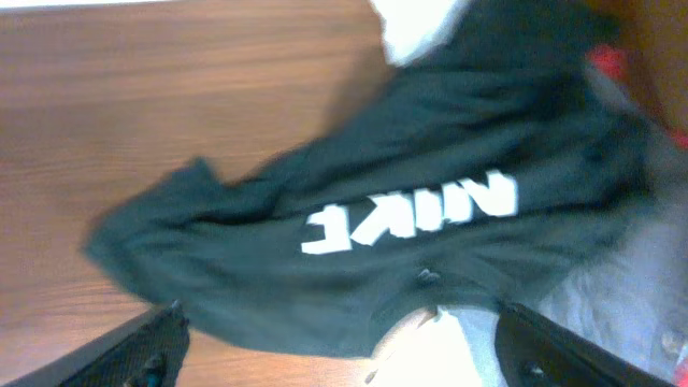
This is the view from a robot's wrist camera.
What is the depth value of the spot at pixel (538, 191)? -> around 0.420 meters
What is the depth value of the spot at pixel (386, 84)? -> around 0.451 meters
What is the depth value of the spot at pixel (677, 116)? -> around 0.501 meters
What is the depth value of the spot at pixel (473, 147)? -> around 0.430 meters
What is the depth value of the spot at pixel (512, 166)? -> around 0.426 meters
